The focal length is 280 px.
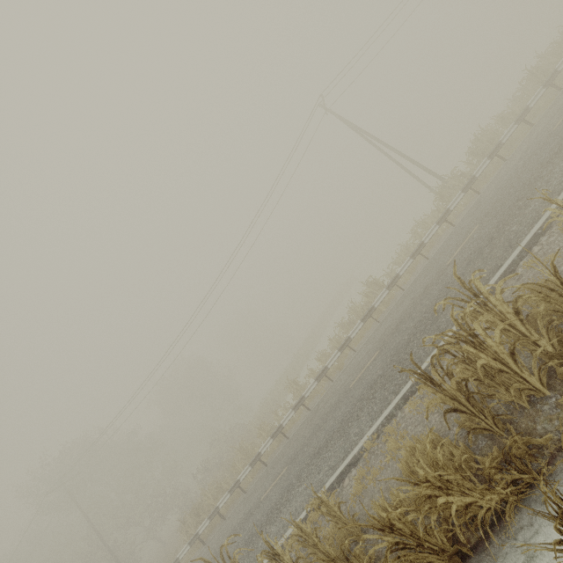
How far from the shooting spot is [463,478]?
11.3 ft

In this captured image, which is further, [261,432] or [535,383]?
[261,432]

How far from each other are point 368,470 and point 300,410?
11284 mm

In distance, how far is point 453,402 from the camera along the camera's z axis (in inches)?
153

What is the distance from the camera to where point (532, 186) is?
8250 millimetres

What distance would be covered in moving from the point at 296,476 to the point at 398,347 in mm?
5560

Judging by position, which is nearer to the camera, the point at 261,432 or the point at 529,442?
the point at 529,442

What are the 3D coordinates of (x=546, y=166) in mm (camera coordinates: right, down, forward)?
(7832, -3390, 8312)

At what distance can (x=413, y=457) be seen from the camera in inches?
191

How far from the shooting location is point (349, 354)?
1620cm

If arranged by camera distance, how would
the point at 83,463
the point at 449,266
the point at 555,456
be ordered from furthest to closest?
the point at 83,463, the point at 449,266, the point at 555,456

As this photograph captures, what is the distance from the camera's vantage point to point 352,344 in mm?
17266

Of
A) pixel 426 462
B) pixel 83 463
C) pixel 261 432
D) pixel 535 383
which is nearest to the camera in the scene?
pixel 535 383

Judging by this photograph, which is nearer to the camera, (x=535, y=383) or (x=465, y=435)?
(x=535, y=383)

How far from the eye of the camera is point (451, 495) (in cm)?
315

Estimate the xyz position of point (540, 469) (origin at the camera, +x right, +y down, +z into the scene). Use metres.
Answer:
(3.19, 2.31, 3.47)

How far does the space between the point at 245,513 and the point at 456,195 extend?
17.5m
